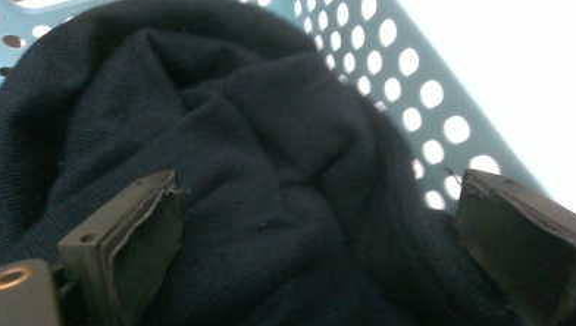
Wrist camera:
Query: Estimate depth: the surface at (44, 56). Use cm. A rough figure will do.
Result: roughly 12 centimeters
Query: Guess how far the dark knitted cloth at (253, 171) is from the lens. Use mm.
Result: roughly 123 millimeters
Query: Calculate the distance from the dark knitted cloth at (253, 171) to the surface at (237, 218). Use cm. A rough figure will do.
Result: roughly 2 centimeters
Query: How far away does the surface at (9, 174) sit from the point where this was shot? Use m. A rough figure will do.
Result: roughly 0.11 meters
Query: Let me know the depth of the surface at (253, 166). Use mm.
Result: roughly 124 millimeters
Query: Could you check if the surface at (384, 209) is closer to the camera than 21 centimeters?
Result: yes
